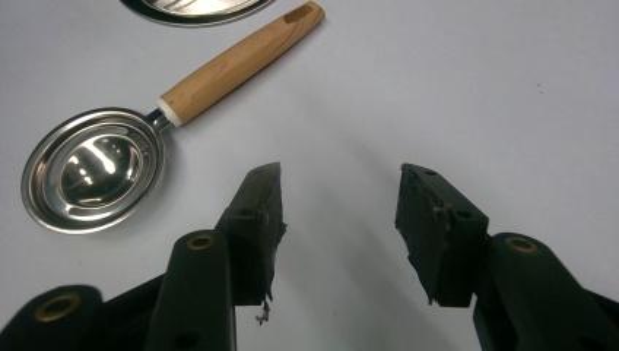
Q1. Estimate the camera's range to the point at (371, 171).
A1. approx. 18.0 centimeters

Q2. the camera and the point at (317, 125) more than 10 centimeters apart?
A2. yes

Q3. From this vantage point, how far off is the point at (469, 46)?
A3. approx. 21.1 centimeters

